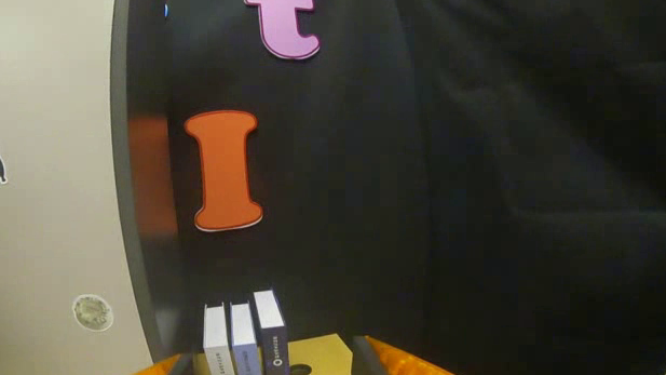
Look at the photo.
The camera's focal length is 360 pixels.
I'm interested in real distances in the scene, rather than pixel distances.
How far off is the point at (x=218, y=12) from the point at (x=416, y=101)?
Roughly 56.5 centimeters

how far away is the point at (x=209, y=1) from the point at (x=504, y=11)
Roughly 71.9 centimeters

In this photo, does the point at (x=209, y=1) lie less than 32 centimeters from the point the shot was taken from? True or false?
False

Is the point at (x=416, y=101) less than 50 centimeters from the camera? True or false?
False

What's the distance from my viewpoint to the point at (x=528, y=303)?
Roughly 68.5 centimeters

